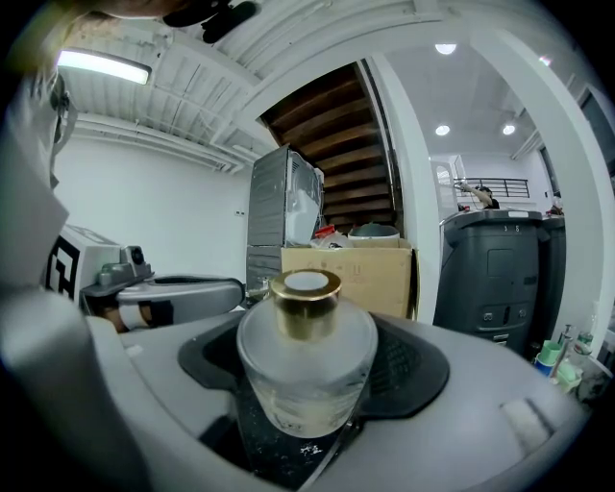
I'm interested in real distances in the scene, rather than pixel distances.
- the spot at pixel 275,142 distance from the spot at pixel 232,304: 2.24 m
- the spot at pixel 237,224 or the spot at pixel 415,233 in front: The spot at pixel 415,233
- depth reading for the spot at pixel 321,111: 1.30 m
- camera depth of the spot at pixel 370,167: 1.68 m
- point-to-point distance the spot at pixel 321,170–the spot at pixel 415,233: 1.18 m
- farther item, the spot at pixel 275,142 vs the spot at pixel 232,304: The spot at pixel 275,142
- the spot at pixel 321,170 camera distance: 1.42 m
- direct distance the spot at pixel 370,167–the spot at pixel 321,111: 0.91 m
